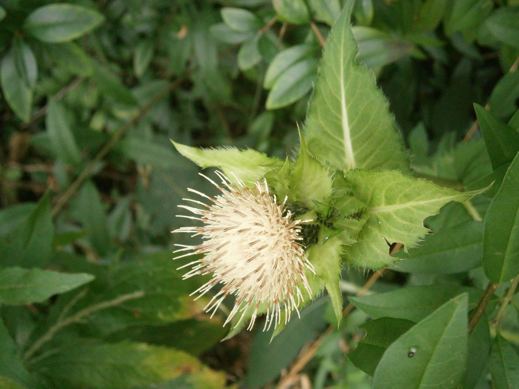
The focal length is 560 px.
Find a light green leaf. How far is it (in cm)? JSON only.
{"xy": [351, 110], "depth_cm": 11.7}
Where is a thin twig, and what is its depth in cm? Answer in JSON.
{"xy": [110, 145], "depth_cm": 21.5}
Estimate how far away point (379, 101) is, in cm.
11.4
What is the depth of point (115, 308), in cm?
16.4
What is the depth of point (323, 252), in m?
0.111
